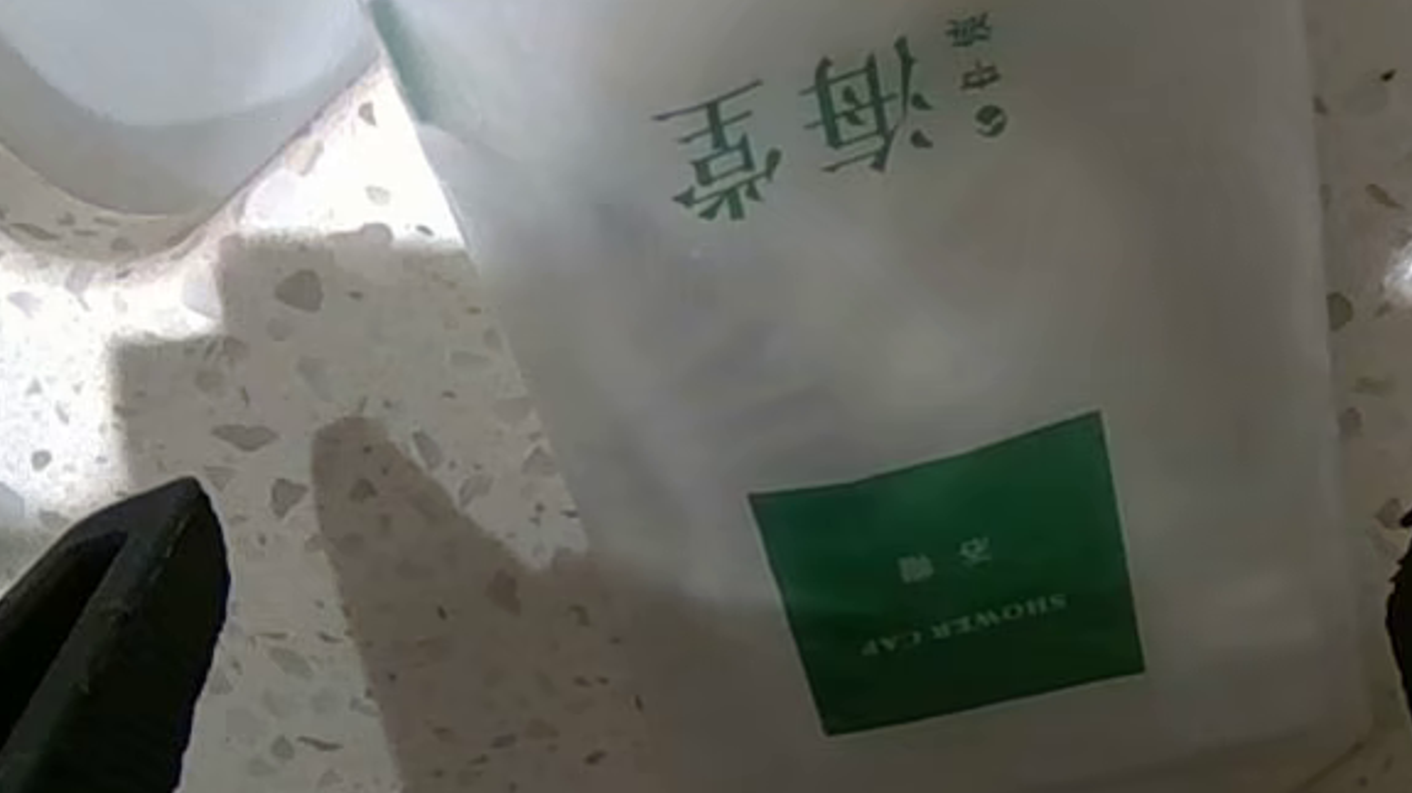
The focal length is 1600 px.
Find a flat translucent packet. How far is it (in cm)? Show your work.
Pixel: (924, 347)
Edge pixels: (560, 461), (1319, 231)
Size in pixels = sqrt((1319 - 560)^2 + (461 - 231)^2) = 793 px
Actual size: about 6.4 cm
Distance from the camera = focal length * actual size / size in pixels = 1600 * 6.4 / 793 = 12.9 cm
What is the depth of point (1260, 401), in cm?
12.8
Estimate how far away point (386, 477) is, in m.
0.15
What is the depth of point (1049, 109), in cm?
11.6
